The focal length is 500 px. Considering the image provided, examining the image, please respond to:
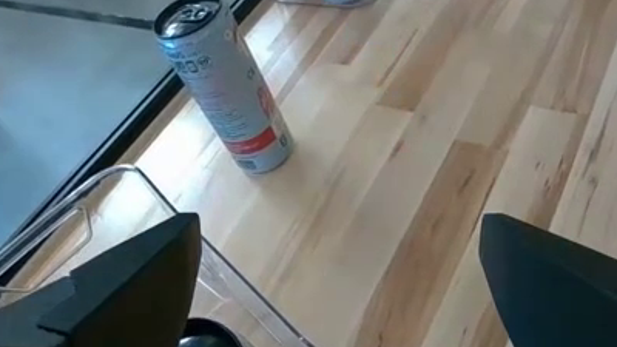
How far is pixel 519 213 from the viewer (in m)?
0.350

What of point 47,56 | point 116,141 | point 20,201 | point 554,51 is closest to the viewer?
point 554,51

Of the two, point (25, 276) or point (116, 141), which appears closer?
point (25, 276)

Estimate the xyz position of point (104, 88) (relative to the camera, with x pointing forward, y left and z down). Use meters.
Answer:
(2.466, 1.023, -0.425)

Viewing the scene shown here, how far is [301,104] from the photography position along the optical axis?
0.493 metres

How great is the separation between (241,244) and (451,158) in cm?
18.2

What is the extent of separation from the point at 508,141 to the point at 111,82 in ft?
7.955

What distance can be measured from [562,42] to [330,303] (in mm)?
303

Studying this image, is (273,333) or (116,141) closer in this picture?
(273,333)

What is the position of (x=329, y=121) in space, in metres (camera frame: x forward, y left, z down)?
(0.467, -0.019, -0.049)

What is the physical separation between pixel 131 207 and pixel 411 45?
31.6 cm

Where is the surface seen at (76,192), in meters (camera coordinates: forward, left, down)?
(0.502, 0.235, 0.018)

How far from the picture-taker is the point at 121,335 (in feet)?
0.231

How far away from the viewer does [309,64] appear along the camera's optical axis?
0.530m

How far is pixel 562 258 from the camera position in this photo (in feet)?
0.272

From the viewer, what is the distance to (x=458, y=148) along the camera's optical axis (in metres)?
0.400

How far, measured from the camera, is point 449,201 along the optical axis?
37.3cm

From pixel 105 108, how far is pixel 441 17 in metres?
2.148

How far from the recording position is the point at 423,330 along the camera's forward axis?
0.322 meters

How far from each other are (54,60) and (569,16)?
2967 millimetres

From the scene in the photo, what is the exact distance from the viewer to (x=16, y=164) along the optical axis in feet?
7.528

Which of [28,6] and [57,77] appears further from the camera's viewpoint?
[28,6]

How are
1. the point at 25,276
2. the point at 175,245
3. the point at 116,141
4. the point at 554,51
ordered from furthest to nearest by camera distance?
the point at 116,141
the point at 25,276
the point at 554,51
the point at 175,245
